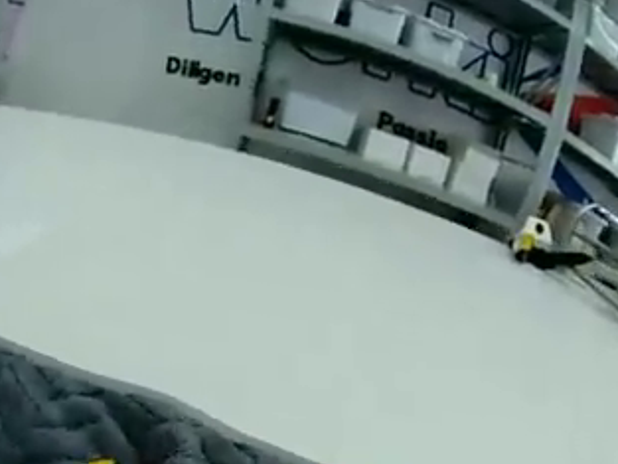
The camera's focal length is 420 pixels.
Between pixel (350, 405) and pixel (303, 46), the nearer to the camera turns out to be pixel (350, 405).
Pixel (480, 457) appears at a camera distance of 0.20 m.
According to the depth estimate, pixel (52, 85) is 2.11 m from the camera.
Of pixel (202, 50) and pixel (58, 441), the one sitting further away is pixel (202, 50).
